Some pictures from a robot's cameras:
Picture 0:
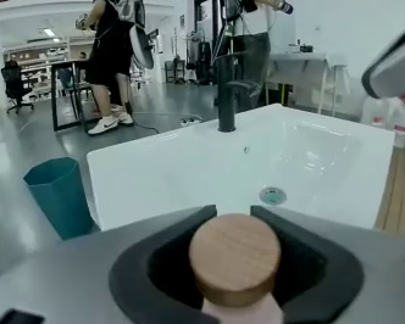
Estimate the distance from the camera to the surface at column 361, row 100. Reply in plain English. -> The depth is 1.87 m.
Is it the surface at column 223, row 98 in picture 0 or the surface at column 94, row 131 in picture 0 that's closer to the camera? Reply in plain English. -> Looks like the surface at column 223, row 98 in picture 0.
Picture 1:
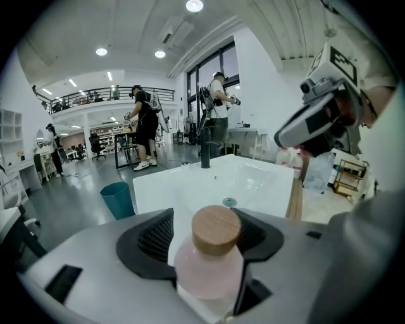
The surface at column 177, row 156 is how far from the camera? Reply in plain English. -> Close to 2.77 m.
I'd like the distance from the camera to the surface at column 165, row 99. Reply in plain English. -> Close to 5.54 m.
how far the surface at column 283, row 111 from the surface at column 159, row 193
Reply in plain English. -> Estimated: 3.05 m.
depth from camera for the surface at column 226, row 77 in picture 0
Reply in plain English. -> I'd estimate 0.38 m.
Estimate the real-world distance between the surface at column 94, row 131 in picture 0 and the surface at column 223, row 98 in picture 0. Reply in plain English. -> It comes to 1.83 m.
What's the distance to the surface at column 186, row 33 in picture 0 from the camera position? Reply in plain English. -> That's 4.74 m.
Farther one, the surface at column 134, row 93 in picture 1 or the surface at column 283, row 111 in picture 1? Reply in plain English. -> The surface at column 283, row 111 in picture 1 is the farther one.
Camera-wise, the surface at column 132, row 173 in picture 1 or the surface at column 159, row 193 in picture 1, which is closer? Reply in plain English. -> It's the surface at column 159, row 193 in picture 1.
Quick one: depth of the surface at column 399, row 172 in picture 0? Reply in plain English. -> Maybe 1.13 m.
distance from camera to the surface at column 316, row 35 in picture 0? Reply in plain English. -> 2.00 m from the camera.
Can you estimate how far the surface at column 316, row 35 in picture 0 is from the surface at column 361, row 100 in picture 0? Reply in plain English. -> That's roughly 1.22 m.
